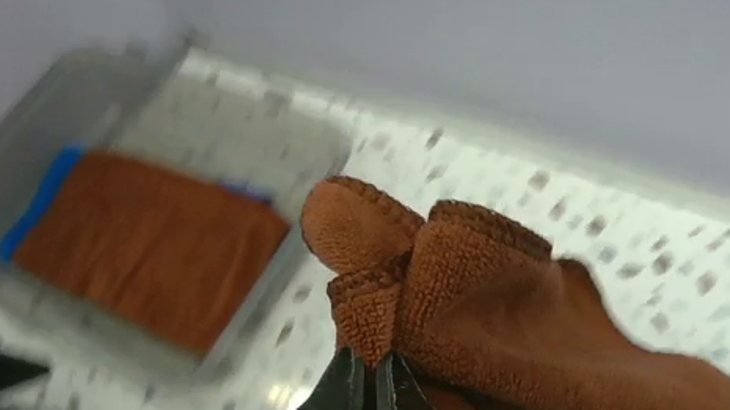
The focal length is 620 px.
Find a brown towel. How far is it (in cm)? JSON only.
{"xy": [142, 239], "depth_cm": 66.7}
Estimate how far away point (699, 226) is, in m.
0.588
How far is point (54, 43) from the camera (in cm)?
72.8
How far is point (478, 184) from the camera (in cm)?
65.6
